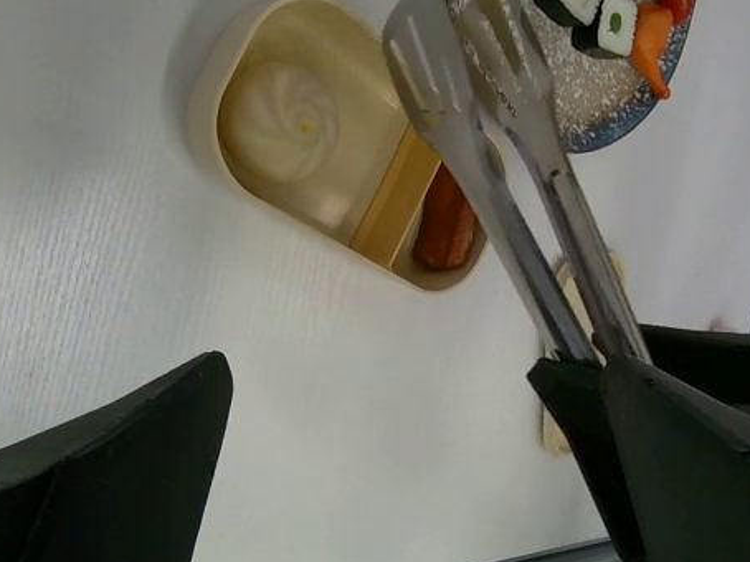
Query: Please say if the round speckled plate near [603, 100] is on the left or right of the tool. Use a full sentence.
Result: The round speckled plate near [603, 100] is positioned to the gripper's right.
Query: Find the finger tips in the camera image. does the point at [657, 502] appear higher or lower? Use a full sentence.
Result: The point at [657, 502] is lower in the camera image.
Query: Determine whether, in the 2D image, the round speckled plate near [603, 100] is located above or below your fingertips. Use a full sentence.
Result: In the 2D image, the round speckled plate near [603, 100] is above the fingertips.
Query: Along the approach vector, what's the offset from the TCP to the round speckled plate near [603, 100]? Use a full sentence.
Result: For the fingertips to be even with the round speckled plate near [603, 100], the arm must advance 0.343 metres.
